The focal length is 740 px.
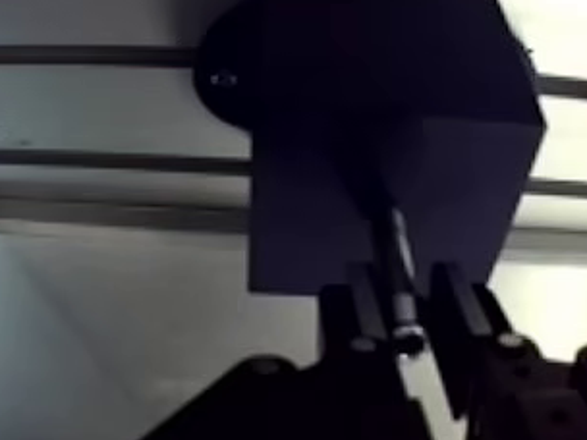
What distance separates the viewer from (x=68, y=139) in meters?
0.276

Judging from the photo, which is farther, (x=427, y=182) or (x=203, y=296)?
(x=203, y=296)

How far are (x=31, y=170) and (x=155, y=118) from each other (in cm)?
6.2

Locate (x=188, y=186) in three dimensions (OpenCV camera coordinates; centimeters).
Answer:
(-4.2, -1.4, 29.7)

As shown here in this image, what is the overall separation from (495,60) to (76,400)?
0.315 meters

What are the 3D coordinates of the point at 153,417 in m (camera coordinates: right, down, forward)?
(-0.081, 0.116, 0.418)

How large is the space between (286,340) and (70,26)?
188mm

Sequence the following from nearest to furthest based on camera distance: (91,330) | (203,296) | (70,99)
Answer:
(70,99) → (203,296) → (91,330)

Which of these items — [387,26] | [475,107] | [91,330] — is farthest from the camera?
[91,330]

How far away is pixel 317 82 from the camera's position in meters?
0.185

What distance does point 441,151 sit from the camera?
0.608 ft

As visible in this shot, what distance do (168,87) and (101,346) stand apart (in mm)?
163

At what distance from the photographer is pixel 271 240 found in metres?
0.210

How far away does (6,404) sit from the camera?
416 millimetres

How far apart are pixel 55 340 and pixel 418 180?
0.789ft

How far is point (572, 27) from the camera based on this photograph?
0.770 feet

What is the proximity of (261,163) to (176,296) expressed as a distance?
159 mm

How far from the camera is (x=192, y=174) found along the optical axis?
0.291 meters

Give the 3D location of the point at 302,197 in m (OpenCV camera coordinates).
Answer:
(0.002, -0.006, 0.198)

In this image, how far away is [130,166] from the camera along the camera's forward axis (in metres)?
0.290

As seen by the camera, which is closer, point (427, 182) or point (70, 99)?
point (427, 182)

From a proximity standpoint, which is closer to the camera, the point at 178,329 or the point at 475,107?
the point at 475,107

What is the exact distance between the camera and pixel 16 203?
0.984ft
